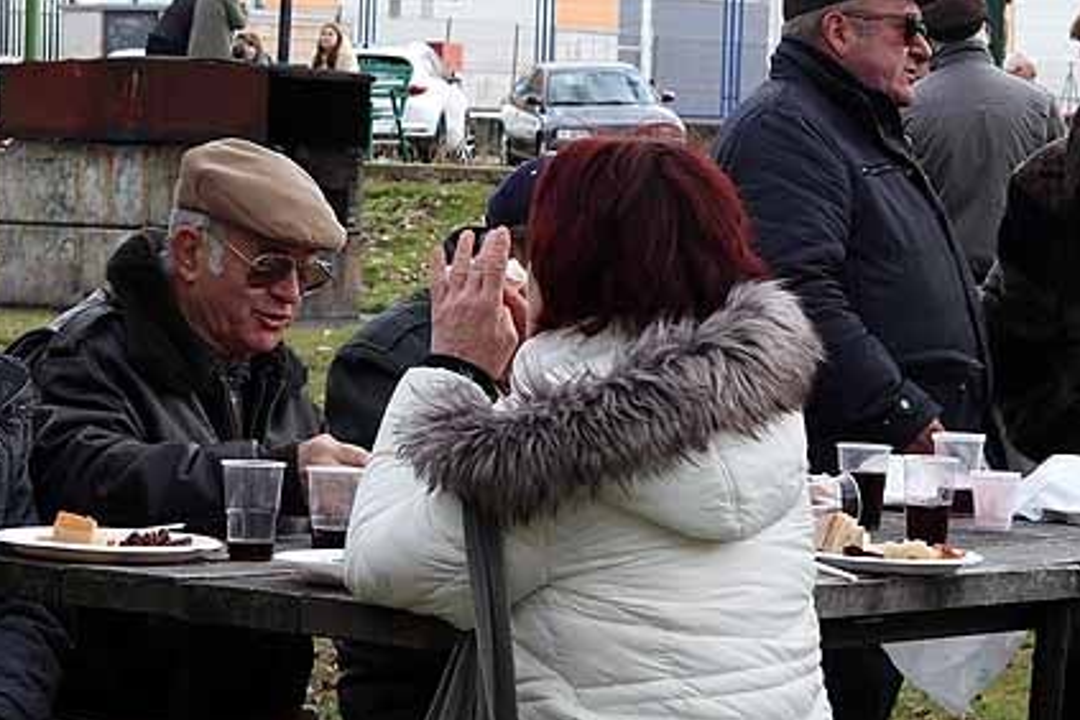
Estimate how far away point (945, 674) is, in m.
6.133
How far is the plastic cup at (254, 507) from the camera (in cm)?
480.1
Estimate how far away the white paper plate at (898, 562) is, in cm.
480.9
